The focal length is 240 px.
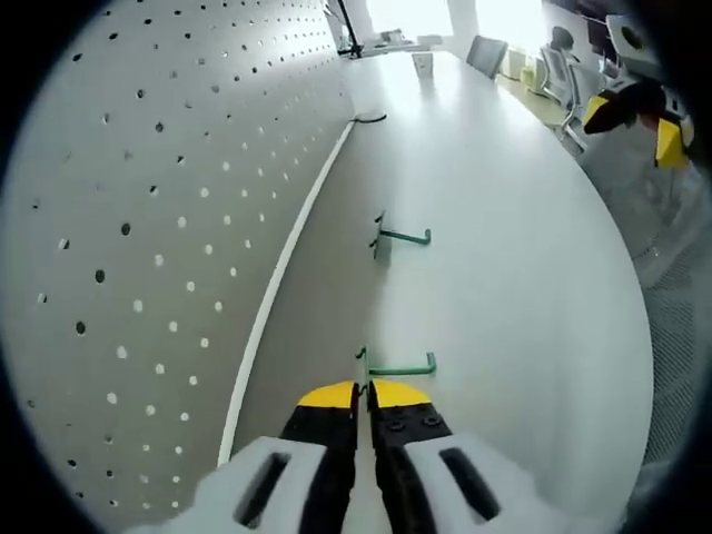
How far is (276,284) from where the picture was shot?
7.40 inches

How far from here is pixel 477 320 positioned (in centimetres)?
13.9

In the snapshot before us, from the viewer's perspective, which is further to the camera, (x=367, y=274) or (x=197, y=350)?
(x=367, y=274)

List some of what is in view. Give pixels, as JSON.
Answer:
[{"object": "upright white pegboard", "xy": [145, 223]}]

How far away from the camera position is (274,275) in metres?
0.189

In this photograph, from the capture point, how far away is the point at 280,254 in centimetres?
19.7

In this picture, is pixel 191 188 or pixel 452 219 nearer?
pixel 191 188

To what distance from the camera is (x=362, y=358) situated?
0.473 feet

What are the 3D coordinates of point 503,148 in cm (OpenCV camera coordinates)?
(18.6, -16.1, 23.4)

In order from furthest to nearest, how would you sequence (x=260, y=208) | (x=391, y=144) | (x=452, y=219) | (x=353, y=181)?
(x=391, y=144)
(x=353, y=181)
(x=452, y=219)
(x=260, y=208)

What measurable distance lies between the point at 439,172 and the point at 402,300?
15.3 cm

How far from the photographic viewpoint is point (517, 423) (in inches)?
3.77

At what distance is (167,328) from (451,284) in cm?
18.1

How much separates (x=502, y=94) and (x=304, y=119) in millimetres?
506

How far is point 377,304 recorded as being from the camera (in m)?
0.162

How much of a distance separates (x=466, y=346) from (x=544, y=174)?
23.0 centimetres

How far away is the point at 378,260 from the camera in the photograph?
7.17 inches

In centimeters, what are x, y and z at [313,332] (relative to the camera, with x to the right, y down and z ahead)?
(-3.3, 4.3, 16.2)
